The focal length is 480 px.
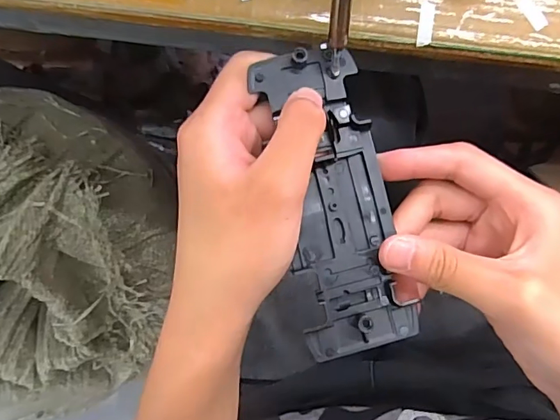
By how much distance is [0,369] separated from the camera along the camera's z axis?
0.460m

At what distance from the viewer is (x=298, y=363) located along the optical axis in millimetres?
395

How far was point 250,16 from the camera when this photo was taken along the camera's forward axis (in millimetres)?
207

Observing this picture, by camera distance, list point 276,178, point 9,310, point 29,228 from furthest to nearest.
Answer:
point 9,310, point 29,228, point 276,178

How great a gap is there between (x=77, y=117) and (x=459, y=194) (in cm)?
40.9

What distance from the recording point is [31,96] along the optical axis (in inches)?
19.33

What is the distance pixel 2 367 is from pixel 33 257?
0.474 feet

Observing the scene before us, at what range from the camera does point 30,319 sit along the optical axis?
48.3cm

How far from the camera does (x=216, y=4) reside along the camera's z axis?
0.681 ft

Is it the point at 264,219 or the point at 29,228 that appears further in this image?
the point at 29,228

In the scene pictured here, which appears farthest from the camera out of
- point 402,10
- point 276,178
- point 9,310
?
point 9,310

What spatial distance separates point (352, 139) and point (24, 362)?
1.332 ft

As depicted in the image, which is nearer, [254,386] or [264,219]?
[264,219]

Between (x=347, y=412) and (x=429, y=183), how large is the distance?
7.83 inches

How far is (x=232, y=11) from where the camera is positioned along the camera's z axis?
0.207 m

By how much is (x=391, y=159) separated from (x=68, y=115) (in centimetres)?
39.0

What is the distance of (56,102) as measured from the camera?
49.8cm

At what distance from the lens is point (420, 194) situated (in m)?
0.207

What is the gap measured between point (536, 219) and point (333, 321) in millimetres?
91

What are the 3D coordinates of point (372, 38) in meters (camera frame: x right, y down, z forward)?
(0.041, -0.075, 0.201)

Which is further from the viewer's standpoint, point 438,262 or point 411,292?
point 411,292

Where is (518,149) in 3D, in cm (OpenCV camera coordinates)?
(33.6, -8.5, 63.1)

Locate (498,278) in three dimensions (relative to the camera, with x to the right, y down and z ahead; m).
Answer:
(0.082, 0.025, 0.171)
